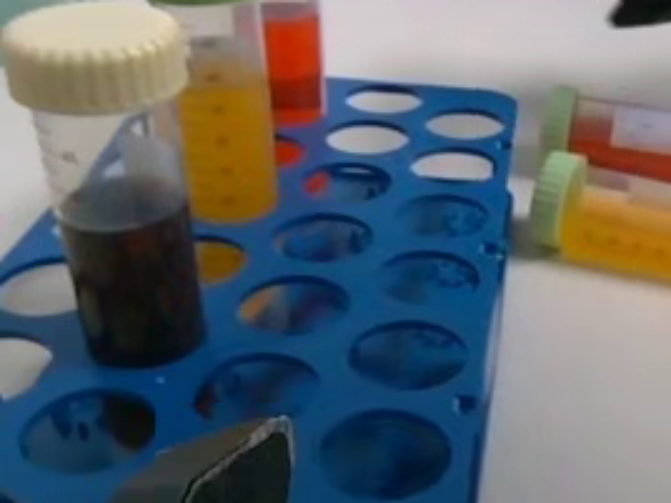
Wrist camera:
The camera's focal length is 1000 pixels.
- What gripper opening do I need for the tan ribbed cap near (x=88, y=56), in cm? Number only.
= 3.4
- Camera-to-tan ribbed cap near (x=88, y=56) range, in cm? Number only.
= 18.9
